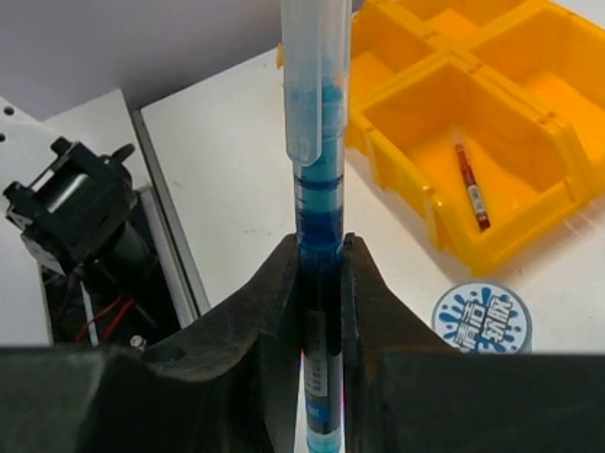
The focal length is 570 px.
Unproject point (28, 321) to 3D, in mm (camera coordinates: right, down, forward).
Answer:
(-251, 86, 550)

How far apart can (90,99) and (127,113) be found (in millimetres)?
67

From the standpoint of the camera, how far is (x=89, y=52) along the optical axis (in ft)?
2.237

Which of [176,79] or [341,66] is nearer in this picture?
[341,66]

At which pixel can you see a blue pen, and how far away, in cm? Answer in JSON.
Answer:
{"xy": [316, 50], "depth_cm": 9.3}

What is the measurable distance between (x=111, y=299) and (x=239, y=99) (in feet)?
0.904

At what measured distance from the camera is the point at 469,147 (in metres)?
0.539

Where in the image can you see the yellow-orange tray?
[530, 195]

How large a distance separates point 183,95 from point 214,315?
0.647m

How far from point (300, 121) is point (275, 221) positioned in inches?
17.64

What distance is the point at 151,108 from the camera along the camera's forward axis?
2.308 ft

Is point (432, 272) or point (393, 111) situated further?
point (393, 111)

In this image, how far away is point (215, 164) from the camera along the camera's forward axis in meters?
0.616

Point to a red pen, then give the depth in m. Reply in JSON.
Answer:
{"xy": [470, 185], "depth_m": 0.503}

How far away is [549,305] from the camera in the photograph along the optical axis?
1.409 feet

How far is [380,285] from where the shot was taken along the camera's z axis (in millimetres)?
107

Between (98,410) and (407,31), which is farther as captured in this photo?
(407,31)

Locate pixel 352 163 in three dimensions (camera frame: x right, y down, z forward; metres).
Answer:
(0.050, -0.064, 0.569)

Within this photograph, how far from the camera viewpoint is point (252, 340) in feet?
0.273

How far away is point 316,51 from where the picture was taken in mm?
93
